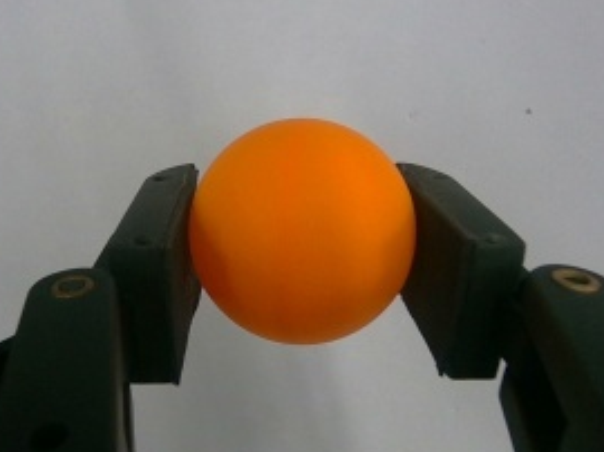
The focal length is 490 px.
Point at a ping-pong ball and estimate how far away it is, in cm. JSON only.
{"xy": [303, 222], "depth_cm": 8.4}
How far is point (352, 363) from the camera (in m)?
0.19
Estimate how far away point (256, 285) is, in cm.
8.7
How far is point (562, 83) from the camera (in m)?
0.20
